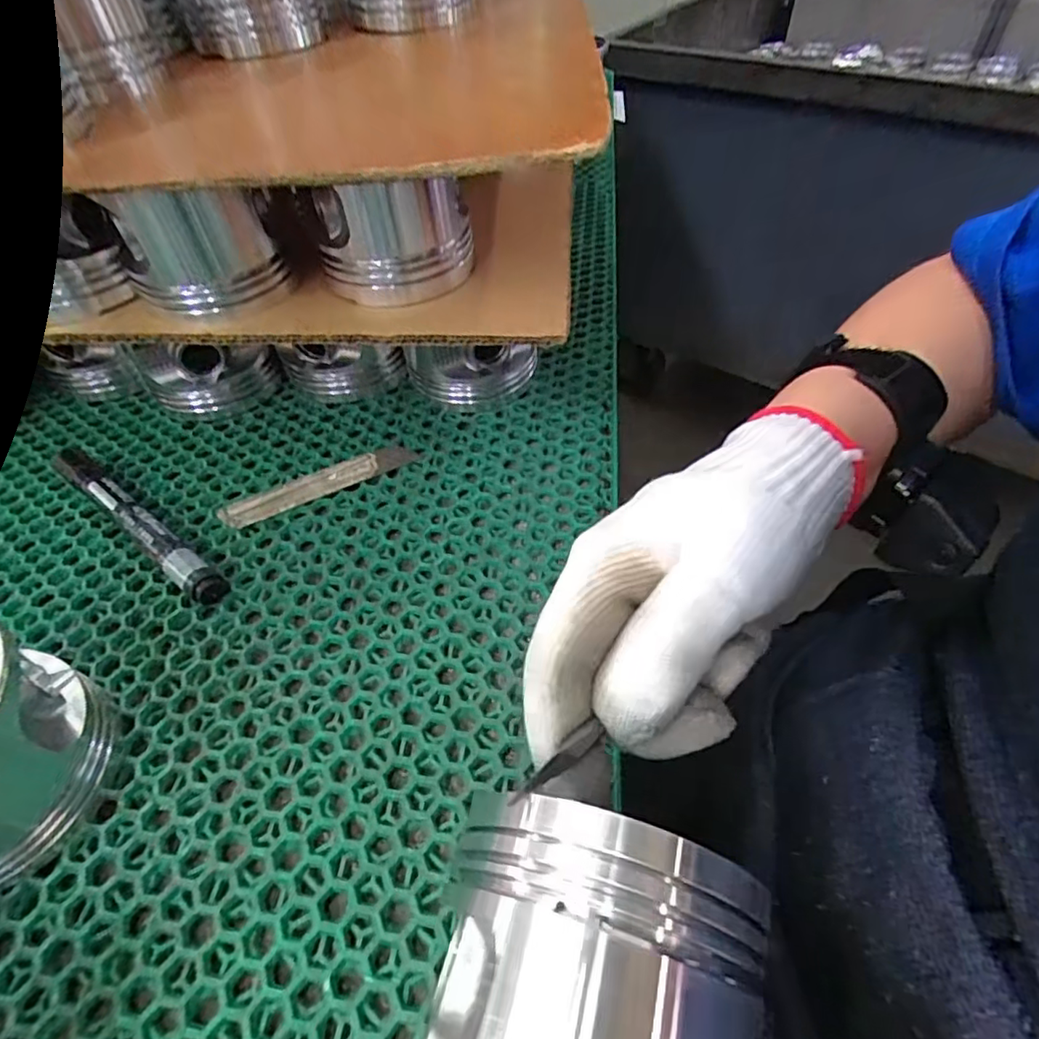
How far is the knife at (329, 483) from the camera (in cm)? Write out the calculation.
Opposite edges: (222, 522), (413, 451)
Physical size across the view ≈ 11.0 cm
Apparent size = √((413 - 222)² + (522 - 451)²) = 204 px
Focal length ≈ 570 px
Depth = focal length × physical size / apparent size = 570 × 11.0 / 204 = 30.7 cm
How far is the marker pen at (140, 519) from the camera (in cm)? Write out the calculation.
Opposite edges: (59, 452), (221, 599)
Physical size across the view ≈ 10.9 cm
Apparent size = √((221 - 59)² + (599 - 452)²) = 219 px
Depth = focal length × physical size / apparent size = 570 × 10.9 / 219 = 28.4 cm
